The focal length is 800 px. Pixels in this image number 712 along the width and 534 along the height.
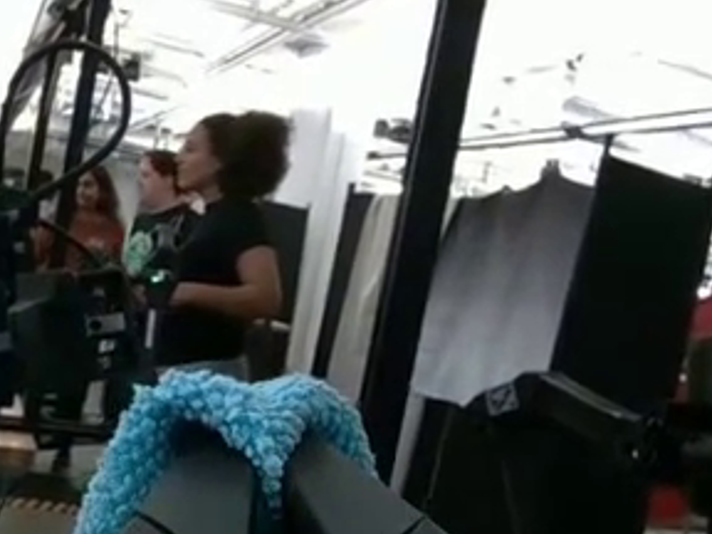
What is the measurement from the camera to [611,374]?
91.46 inches

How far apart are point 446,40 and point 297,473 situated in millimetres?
698

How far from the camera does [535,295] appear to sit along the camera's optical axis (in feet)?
9.581

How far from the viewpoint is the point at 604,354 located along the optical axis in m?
2.310

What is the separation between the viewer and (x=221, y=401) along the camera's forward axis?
9.4 cm

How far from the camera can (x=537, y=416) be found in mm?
980

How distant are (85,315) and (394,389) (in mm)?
396

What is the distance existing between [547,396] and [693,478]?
0.228 m

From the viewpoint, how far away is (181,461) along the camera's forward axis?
0.282ft

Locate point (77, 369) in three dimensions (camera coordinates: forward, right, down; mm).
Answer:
(394, -143, 53)

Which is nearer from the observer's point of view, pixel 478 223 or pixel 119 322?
pixel 119 322

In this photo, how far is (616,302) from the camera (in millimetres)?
2335

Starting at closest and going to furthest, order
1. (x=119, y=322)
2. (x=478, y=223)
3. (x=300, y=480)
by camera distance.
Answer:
(x=300, y=480) → (x=119, y=322) → (x=478, y=223)

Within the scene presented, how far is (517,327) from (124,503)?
117.34 inches

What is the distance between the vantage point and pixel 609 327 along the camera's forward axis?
2.319 m

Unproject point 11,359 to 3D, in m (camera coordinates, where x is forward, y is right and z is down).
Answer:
(0.395, -0.181, 0.048)

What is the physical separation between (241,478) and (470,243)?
3676mm

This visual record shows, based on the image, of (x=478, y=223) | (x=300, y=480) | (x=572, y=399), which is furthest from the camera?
(x=478, y=223)

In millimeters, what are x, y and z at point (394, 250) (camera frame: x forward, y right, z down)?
(757, 31, -14)

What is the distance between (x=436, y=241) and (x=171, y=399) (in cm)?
67.1

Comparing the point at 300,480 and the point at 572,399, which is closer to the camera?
the point at 300,480

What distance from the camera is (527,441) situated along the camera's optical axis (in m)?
0.995
